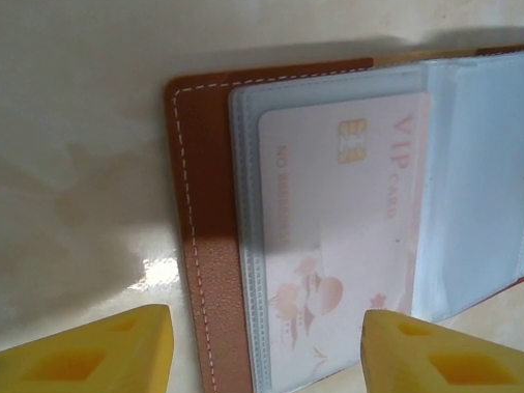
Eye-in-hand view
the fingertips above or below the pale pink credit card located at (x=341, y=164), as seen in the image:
below
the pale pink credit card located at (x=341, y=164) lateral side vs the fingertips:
right
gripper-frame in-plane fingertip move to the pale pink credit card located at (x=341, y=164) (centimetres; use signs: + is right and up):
[2.0, 2.7]
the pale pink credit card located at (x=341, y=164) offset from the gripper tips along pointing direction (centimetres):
3.2
